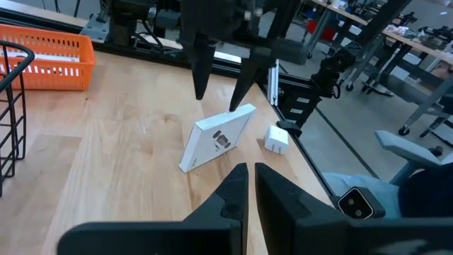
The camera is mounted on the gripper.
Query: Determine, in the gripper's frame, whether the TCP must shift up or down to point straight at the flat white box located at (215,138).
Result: Down
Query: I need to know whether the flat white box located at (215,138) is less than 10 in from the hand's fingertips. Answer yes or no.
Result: Yes
